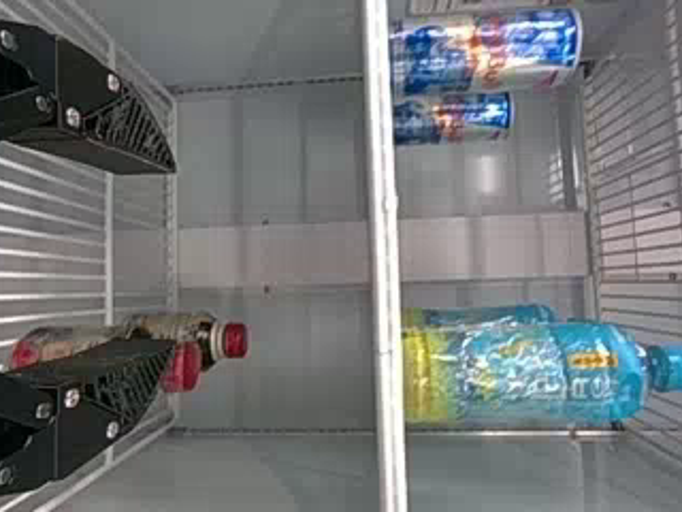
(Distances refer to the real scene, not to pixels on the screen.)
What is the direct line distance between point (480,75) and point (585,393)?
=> 8.8 inches
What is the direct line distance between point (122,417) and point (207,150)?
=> 22.6 inches
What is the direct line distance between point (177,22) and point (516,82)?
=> 13.8 inches
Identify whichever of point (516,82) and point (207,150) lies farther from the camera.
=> point (207,150)
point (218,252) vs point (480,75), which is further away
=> point (218,252)
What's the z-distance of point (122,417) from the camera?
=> 5.5 inches
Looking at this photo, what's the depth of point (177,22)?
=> 18.7 inches
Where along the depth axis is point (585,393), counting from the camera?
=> 11.9 inches
